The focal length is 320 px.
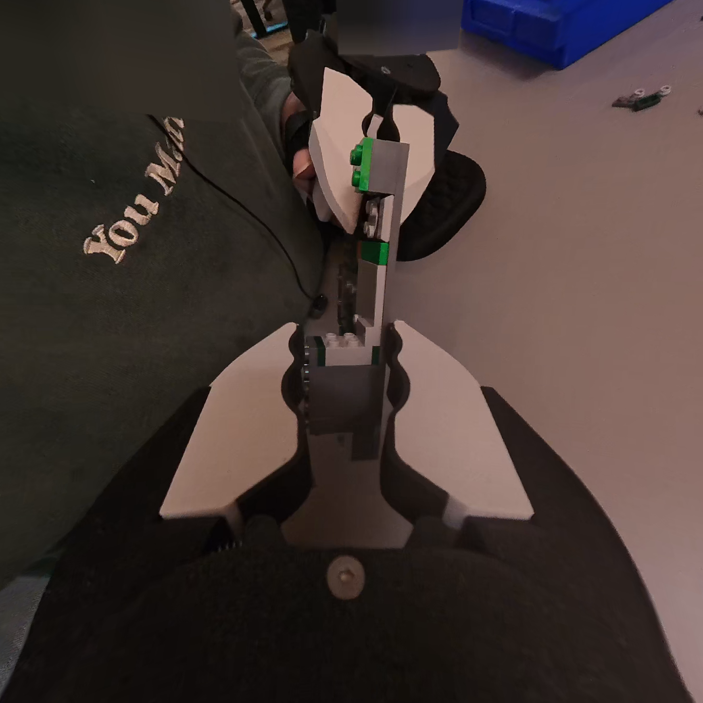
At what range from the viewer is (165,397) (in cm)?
17.2

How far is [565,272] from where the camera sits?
24.4 centimetres

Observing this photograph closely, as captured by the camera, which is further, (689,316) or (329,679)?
(689,316)

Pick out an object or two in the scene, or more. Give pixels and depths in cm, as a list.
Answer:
- blue bin [579, 17]: 29.7 cm
- lego build [371, 280]: 12.9 cm

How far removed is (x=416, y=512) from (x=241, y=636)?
0.04 m

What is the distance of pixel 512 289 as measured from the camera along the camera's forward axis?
0.828 ft

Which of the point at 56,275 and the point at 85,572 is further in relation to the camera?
the point at 56,275

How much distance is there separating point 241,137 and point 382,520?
28.8 cm

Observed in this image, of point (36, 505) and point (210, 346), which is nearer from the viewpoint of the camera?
point (36, 505)

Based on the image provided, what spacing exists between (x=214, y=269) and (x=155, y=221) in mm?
42

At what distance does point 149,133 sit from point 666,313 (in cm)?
32.4

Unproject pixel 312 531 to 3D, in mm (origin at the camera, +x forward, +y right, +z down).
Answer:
(224, -27, 124)

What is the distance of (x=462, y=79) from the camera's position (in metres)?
0.38

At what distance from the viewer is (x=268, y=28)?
273.7cm

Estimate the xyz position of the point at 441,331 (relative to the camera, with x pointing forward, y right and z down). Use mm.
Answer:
(256, 71, -16)

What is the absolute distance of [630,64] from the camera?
310 mm

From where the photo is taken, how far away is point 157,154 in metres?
0.17

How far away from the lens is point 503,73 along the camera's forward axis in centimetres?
36.4
